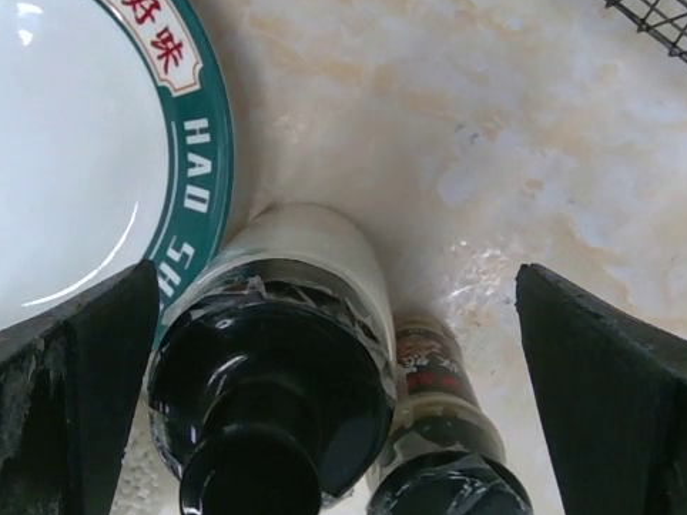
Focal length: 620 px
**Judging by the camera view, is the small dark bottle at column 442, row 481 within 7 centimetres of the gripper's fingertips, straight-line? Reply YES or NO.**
YES

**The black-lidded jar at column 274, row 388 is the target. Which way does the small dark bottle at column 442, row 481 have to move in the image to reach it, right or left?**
left

